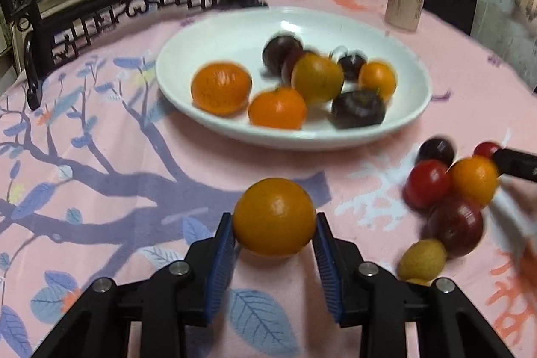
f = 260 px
Say right or left: which way should the yellow-green fruit at [422, 259] move to be centred horizontally in this photo?

left

Is the orange at [275, 217] thinner than 8 centimeters in width? Write 1 for yes and 0 for no.

1

Pick the orange at [275, 217] as your reference: is the yellow-green fruit at [422, 259] to the left or to the right in the frame?

right

